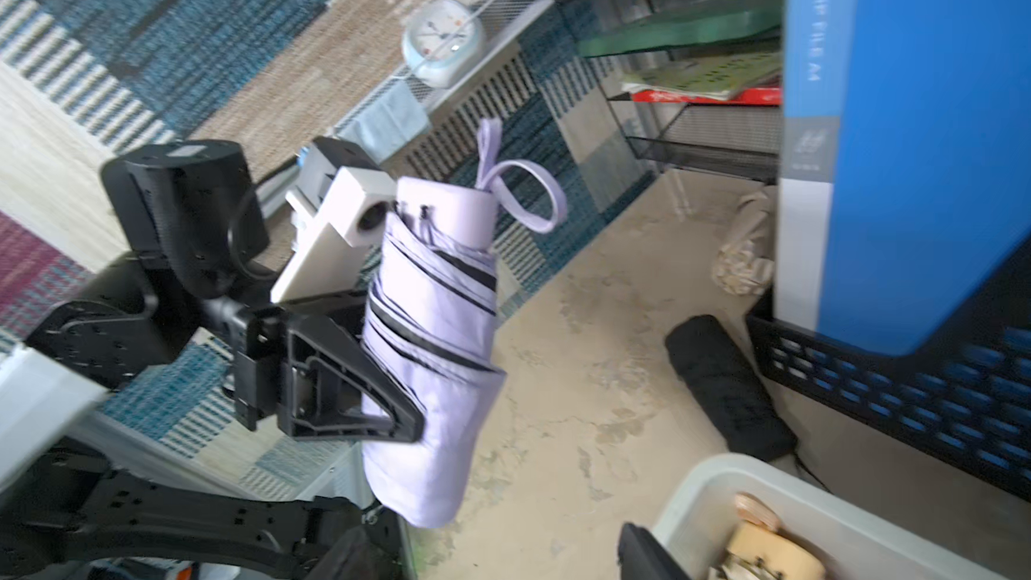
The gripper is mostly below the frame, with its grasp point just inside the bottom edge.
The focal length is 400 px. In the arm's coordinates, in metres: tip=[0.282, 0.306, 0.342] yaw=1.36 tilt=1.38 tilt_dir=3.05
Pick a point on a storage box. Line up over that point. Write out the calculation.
Storage box: pixel (914, 564)
Going straight down, the gripper lands: below the picture
Offset right in the picture: about 0.116 m
Offset up in the picture: about 0.039 m
Picture right, in the arm's axes = (cos(yaw), sin(yaw)) = (cos(1.36), sin(1.36)) = (0.209, 0.978)
Picture up, in the arm's axes = (-sin(yaw), cos(yaw)) = (-0.978, 0.209)
Move = offset right * picture right + offset up * picture up = 0.116 * (0.209, 0.978) + 0.039 * (-0.978, 0.209) = (-0.014, 0.122) m
Goal = tip + move = (0.282, 0.306) + (-0.014, 0.122) = (0.268, 0.428) m
Distance to move = sqrt((-0.014)^2 + 0.122^2) = 0.123 m
Lined up before the move (within 0.02 m)? 0.123 >= 0.02, so no
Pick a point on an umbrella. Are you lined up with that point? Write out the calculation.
Umbrella: pixel (432, 292)
Going straight down, the gripper lands: below the picture
Offset right in the picture: about -0.030 m
Offset up in the picture: about 0.111 m
Picture right, in the arm's axes = (cos(yaw), sin(yaw)) = (cos(1.36), sin(1.36)) = (0.209, 0.978)
Picture up, in the arm's axes = (-sin(yaw), cos(yaw)) = (-0.978, 0.209)
Move = offset right * picture right + offset up * picture up = -0.030 * (0.209, 0.978) + 0.111 * (-0.978, 0.209) = (-0.115, -0.006) m
Goal = tip + move = (0.282, 0.306) + (-0.115, -0.006) = (0.167, 0.300) m
Distance to move = sqrt((-0.115)^2 + (-0.006)^2) = 0.115 m
Lined up (within 0.02 m)? 0.115 >= 0.02, so no
